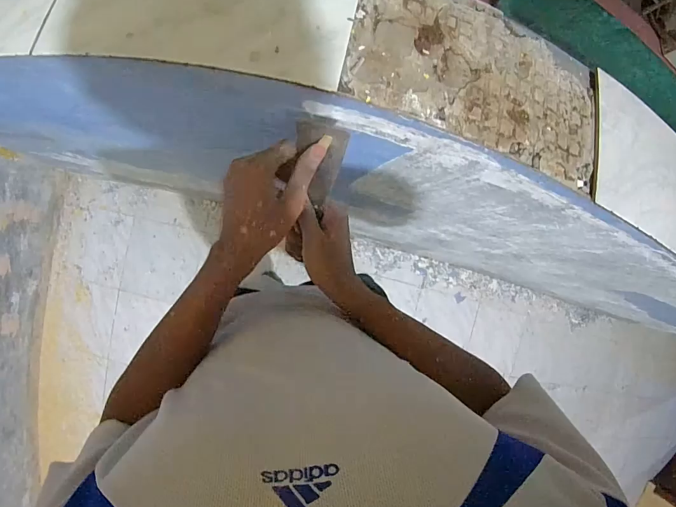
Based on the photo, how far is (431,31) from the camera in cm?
33.8

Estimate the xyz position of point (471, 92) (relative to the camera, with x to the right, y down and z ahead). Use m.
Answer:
(0.132, -0.157, 0.343)

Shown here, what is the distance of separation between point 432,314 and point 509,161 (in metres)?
1.349

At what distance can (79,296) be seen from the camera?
1367mm

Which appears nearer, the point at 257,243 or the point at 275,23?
the point at 275,23

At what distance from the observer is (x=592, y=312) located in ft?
6.041

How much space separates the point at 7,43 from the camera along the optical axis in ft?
0.803

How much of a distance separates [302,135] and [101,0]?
244mm

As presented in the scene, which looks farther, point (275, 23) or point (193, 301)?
point (193, 301)

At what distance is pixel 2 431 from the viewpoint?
3.214 ft

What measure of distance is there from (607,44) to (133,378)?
239.4 cm

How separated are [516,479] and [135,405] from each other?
1.148 feet

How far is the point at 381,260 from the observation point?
1.597 meters

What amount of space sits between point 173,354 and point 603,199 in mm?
492

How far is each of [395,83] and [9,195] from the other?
1.283 meters

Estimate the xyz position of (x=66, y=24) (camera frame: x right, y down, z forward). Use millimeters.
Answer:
(-248, -231, 260)

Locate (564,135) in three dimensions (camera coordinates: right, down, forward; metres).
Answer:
(0.252, -0.133, 0.365)

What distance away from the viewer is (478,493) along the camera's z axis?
0.176 meters

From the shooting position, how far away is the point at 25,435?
120.1cm

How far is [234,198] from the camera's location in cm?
36.1
